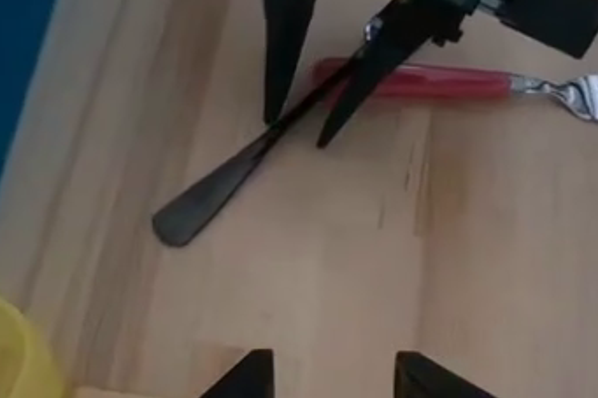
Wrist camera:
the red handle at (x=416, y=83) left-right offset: Right: 47 millimeters
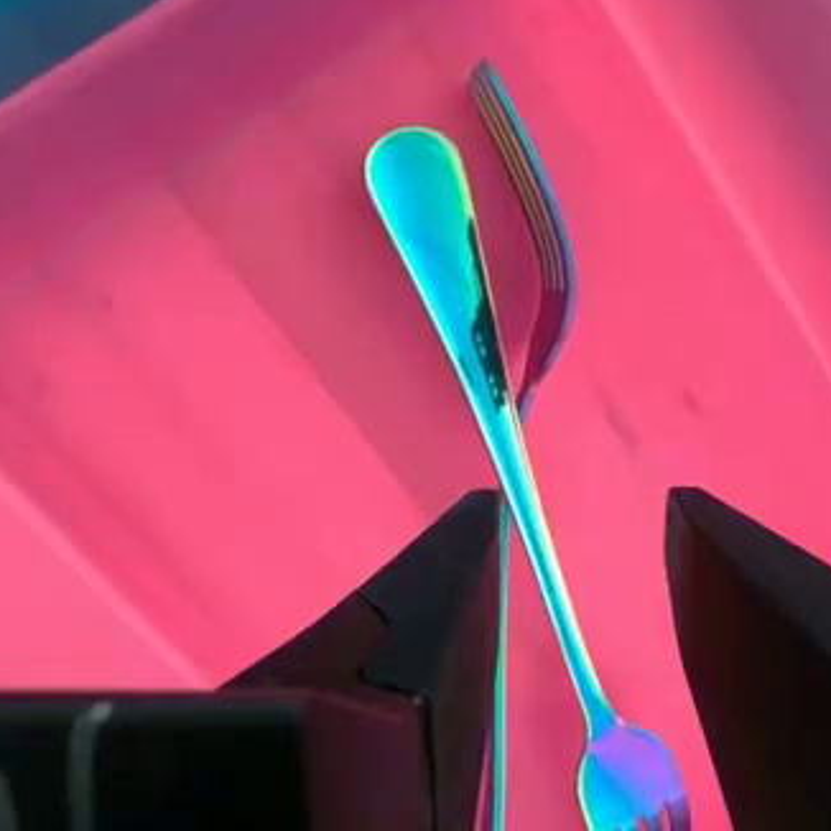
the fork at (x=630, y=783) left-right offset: Right: 18 millimeters
